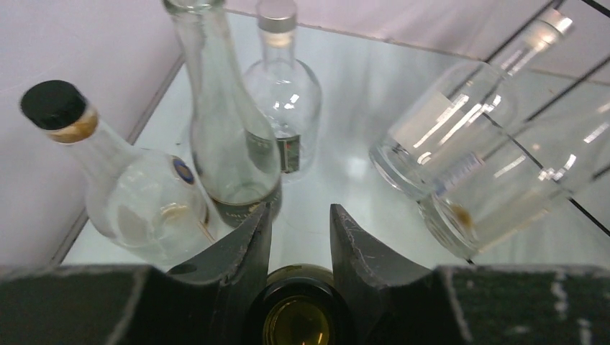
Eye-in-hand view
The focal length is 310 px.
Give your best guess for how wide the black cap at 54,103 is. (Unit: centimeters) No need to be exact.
Looks like 3 centimeters.
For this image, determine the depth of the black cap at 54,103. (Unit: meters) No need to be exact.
It's roughly 0.16 meters from the lens.
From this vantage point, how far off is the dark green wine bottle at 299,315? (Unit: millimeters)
Around 87 millimeters.
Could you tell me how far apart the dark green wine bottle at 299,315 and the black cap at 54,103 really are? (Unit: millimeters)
Best guess: 172 millimeters.
